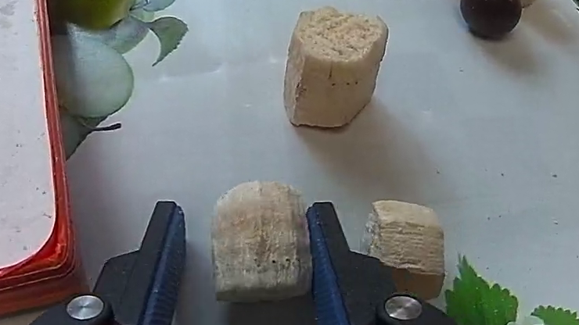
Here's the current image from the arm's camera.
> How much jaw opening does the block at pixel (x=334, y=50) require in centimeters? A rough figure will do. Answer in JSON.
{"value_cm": 3}
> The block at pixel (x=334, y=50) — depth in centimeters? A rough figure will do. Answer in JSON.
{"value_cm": 13}
